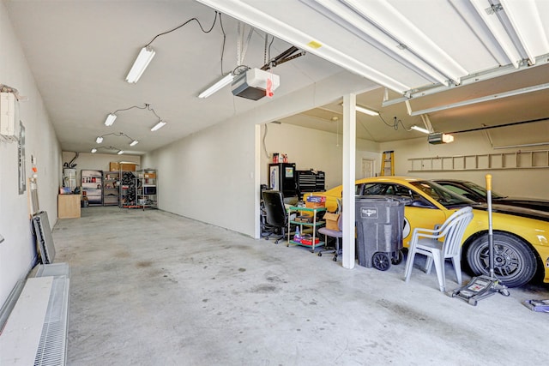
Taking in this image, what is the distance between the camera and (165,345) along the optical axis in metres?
1.93

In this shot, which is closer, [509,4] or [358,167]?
[509,4]

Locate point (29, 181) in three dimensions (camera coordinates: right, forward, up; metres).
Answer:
(-3.40, 3.59, 0.02)

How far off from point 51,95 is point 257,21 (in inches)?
206

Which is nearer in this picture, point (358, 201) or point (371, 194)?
point (358, 201)

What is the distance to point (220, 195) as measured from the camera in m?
6.87

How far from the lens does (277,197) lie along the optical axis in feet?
16.4

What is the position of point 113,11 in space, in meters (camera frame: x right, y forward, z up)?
(-1.56, 2.50, 1.66)

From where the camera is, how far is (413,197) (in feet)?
13.4

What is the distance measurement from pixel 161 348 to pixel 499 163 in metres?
9.19

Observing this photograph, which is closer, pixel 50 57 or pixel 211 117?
pixel 50 57

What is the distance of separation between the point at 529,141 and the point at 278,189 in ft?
22.1

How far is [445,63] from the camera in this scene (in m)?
2.38

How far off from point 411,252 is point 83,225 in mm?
8440

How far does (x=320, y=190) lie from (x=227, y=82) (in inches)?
164

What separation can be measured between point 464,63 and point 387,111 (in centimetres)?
361

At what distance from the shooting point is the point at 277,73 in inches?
153

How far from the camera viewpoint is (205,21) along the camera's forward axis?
105 inches

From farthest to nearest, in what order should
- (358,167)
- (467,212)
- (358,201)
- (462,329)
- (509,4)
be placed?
(358,167) > (358,201) > (467,212) > (462,329) > (509,4)

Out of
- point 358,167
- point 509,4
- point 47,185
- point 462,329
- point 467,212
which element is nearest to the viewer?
point 509,4

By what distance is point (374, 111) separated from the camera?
5762mm

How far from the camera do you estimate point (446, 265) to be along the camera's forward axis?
3789 millimetres

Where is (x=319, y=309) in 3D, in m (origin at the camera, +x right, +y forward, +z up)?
(0.43, 2.46, -1.21)
